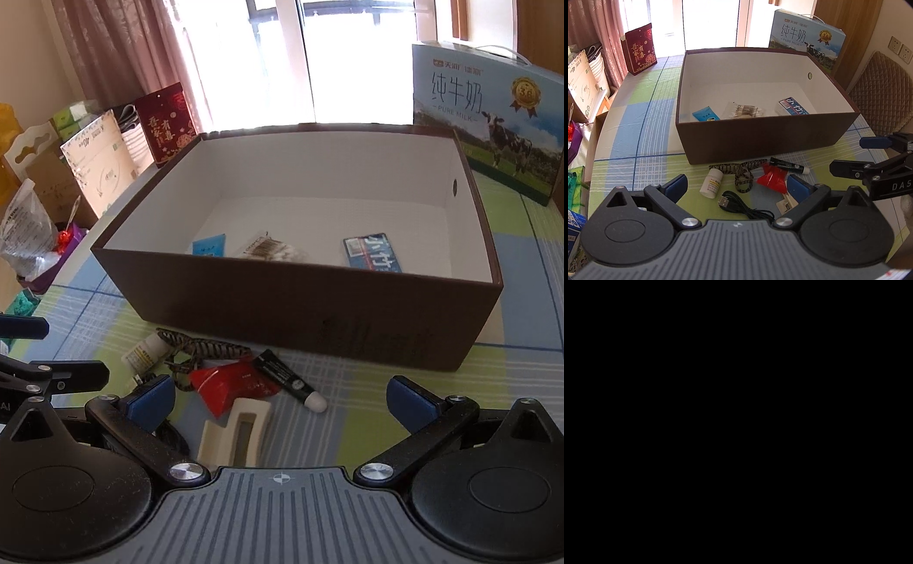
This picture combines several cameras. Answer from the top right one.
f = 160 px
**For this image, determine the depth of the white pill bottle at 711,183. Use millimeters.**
That's 247 mm.

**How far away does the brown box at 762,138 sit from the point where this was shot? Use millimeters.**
It's about 252 mm away.

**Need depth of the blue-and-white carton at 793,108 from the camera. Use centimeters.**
35.9 cm, roughly.

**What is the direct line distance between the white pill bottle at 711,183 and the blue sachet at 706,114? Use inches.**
Estimated: 6.6 in.

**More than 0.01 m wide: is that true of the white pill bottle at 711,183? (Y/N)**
Y

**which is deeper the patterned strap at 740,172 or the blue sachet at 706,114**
The blue sachet is more distant.

